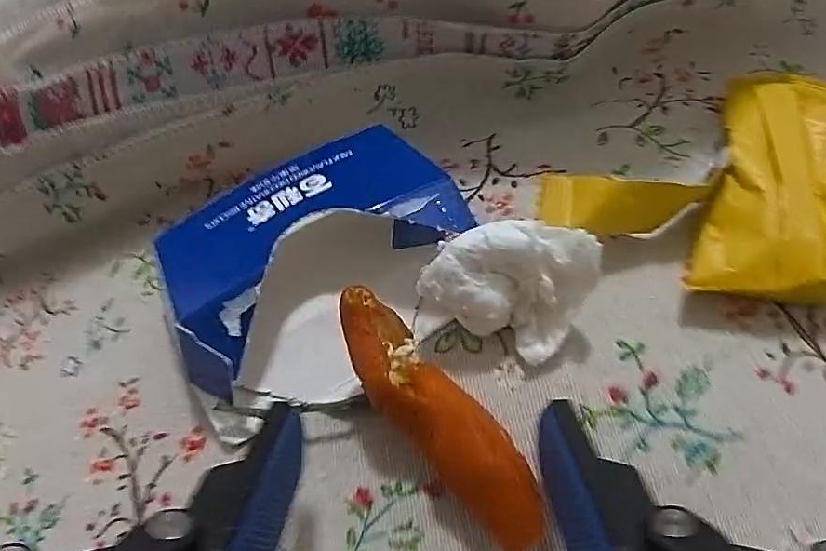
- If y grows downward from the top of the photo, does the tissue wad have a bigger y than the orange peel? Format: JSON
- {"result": "no"}
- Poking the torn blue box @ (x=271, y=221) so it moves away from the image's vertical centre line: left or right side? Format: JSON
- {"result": "right"}
